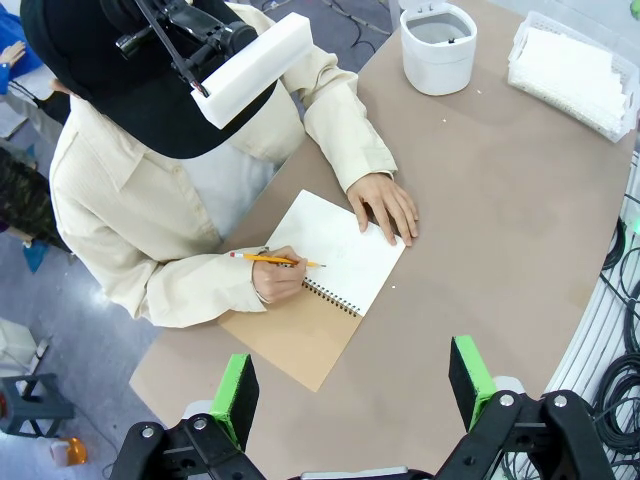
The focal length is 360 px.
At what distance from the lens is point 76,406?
151.7cm

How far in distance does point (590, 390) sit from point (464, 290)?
0.390 m

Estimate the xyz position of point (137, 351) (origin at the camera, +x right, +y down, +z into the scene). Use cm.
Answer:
(-86.7, 50.8, 153.0)

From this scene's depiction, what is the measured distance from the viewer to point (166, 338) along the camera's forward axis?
0.613m

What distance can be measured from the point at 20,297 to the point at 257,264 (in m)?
2.357

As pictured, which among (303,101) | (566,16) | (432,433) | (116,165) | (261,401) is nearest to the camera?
(116,165)

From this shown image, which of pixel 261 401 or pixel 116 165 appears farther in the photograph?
pixel 261 401

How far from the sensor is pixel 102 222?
1.585ft

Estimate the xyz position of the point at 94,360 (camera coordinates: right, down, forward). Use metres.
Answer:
(-1.171, 0.602, 1.569)

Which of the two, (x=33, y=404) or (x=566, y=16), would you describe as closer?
(x=566, y=16)

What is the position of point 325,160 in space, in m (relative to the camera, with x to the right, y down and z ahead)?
(0.012, -0.154, 0.648)

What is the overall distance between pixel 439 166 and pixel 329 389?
0.415m

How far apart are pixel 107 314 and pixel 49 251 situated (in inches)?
29.70

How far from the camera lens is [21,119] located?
2412 mm

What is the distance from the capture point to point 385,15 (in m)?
1.936

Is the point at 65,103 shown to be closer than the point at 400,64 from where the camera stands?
No

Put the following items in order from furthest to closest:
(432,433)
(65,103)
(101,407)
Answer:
(101,407)
(65,103)
(432,433)

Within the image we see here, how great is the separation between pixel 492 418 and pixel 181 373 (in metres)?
0.609

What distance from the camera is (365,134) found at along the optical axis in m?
0.583

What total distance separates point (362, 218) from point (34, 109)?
161.6 cm

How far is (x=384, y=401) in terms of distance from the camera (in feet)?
1.660

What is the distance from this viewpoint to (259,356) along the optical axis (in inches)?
22.33

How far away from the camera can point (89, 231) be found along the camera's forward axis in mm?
476
